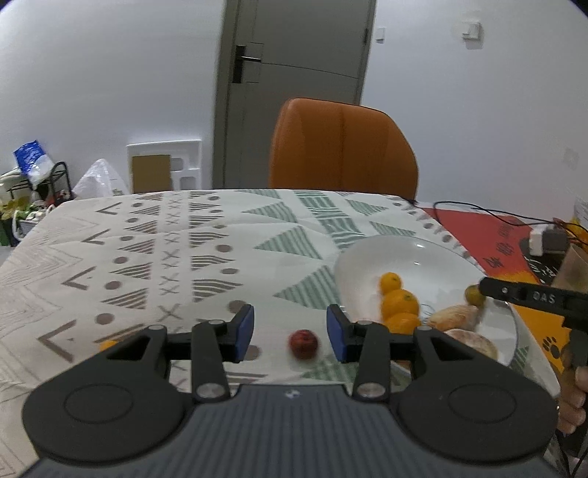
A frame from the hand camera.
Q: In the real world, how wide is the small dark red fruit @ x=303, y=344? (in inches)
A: roughly 1.0 inches
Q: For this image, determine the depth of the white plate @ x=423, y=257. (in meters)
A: roughly 0.311 meters
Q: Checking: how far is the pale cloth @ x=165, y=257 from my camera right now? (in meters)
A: roughly 0.287 meters
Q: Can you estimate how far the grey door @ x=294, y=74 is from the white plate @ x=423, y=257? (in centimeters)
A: roughly 147.8 centimeters
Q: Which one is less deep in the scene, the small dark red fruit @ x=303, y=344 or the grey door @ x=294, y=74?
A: the small dark red fruit
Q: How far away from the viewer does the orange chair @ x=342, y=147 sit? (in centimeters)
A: roughly 74.8 centimeters
